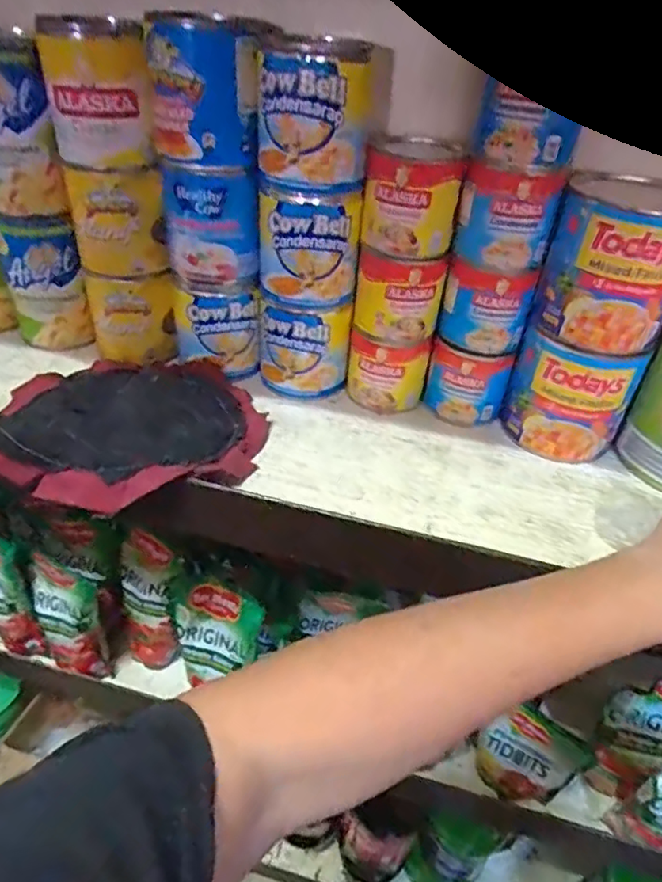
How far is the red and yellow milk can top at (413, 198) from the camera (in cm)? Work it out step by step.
Opposite edges: (413, 137), (413, 261)
Actual span ~ 8.3 cm
Span in the image = 261 - 137 = 124 px
Focal length ~ 590 px
Depth = focal length * actual span / span in the image = 590 * 8.3 / 124 = 39.5 cm
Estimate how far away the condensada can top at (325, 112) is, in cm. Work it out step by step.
Opposite edges: (327, 36), (327, 191)
Actual span ~ 9.9 cm
Span in the image = 191 - 36 = 155 px
Depth = focal length * actual span / span in the image = 590 * 9.9 / 155 = 37.7 cm
